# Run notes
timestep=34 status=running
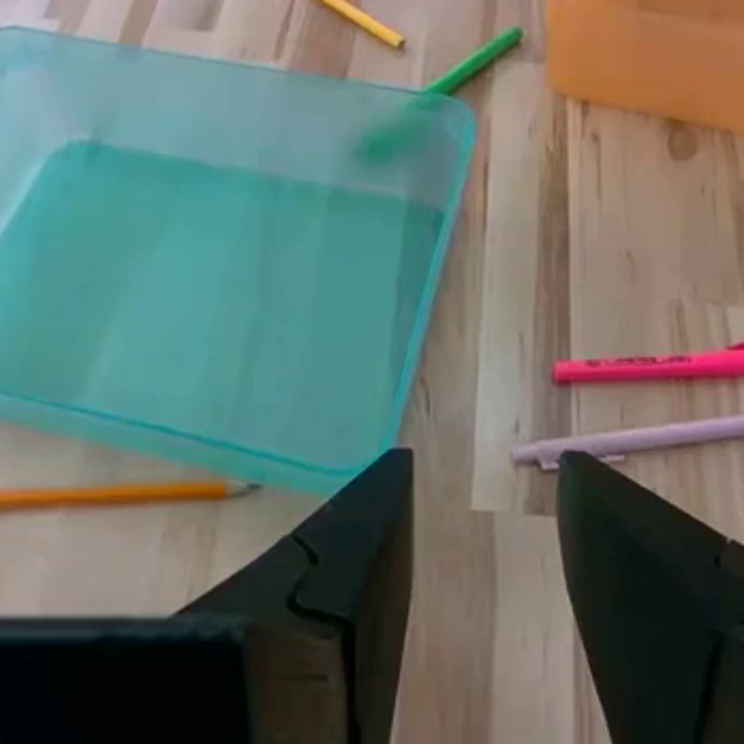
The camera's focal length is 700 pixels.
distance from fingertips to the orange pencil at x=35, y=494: 10.7in
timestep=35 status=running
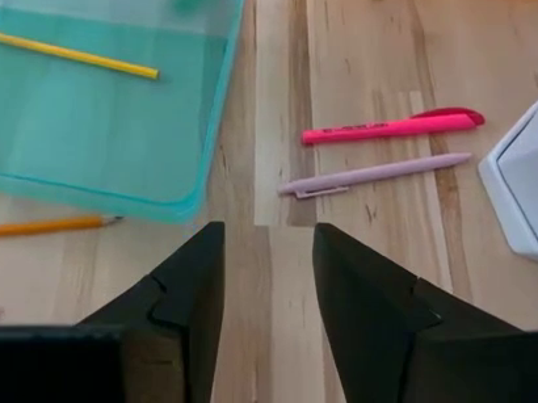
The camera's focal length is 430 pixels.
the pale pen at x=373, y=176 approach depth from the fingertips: 7.6in
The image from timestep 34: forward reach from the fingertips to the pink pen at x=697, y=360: 8.2in
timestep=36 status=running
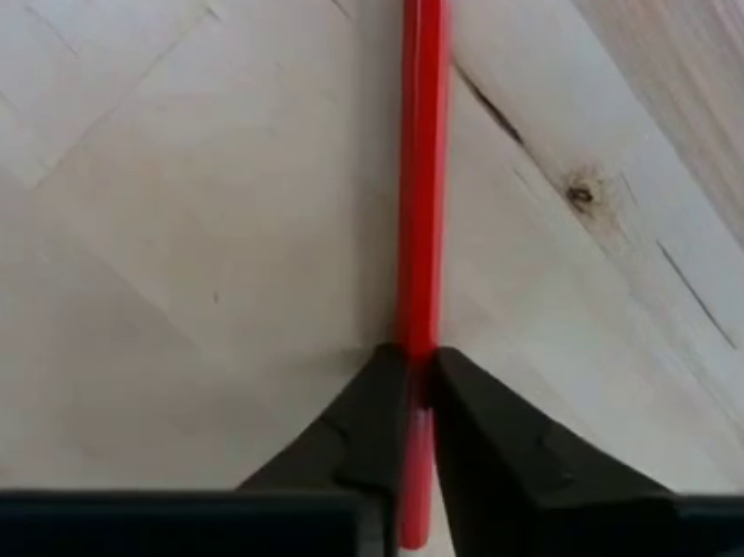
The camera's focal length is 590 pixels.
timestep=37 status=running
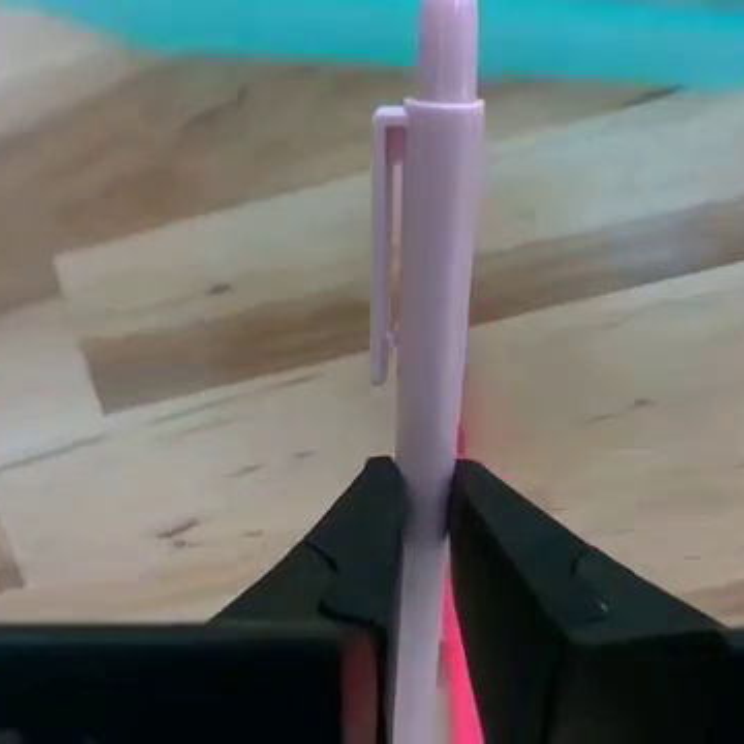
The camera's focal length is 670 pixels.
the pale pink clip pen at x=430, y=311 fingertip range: 1.3in
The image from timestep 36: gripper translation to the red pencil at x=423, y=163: Left 0.1in; up 1.6in; forward 0.0in
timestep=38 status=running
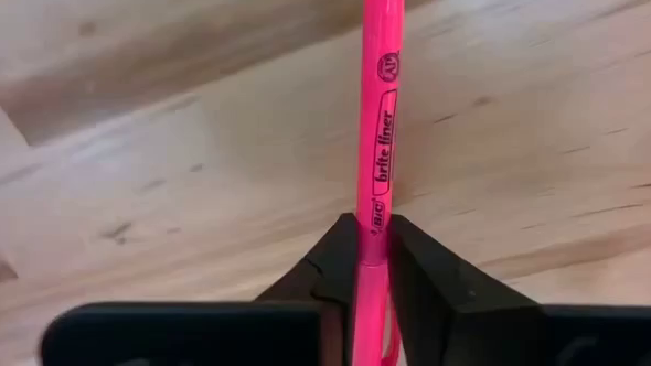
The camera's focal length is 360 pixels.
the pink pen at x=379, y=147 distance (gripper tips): 1.3in
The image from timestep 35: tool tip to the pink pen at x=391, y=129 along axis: 8.4in
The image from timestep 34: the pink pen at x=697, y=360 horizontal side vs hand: Right
